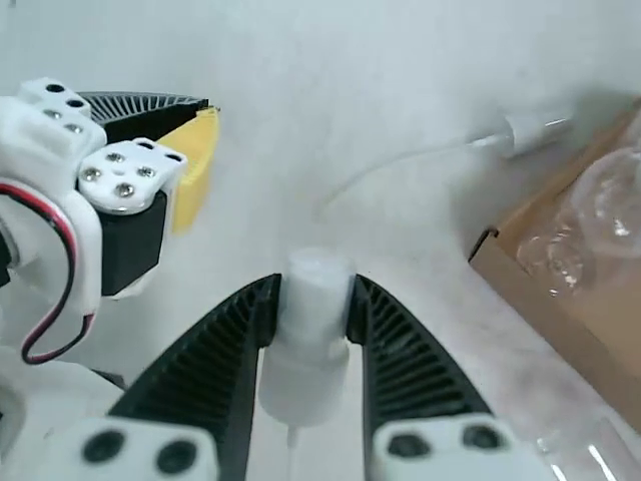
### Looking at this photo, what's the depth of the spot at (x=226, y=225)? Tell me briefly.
About 26.8 cm from the camera.

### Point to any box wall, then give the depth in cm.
(x=531, y=286), 21.3 cm

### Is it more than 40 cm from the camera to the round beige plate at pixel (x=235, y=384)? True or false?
The camera can't see the round beige plate from here.

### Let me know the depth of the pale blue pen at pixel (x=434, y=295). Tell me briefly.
There isn't a pale blue pen in this view.

